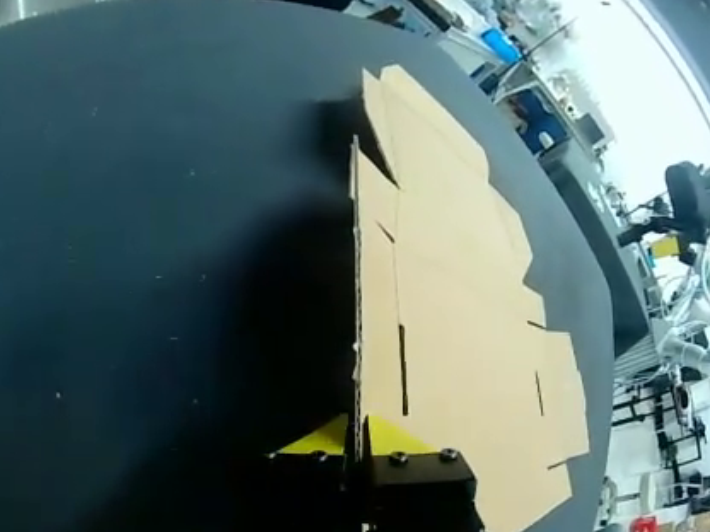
**How far from the cardboard at [453, 280] is the spot at [533, 512]?**
7.8 inches

**How far is the cardboard at [453, 280] from me, looking through this camera?**
9.3 inches

**please estimate depth for the spot at [499, 123]**
24.2 inches

